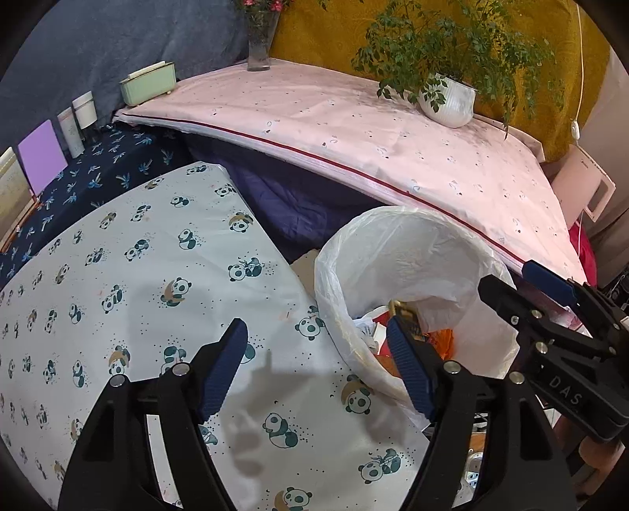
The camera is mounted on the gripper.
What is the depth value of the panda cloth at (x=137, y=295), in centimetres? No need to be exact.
21 cm
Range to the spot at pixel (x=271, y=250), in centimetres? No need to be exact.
27 cm
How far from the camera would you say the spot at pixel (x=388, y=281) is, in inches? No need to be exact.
16 in
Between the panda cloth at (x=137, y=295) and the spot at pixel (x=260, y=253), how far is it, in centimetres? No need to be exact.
15 cm
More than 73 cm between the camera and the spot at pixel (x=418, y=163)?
no
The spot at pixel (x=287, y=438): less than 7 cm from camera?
no
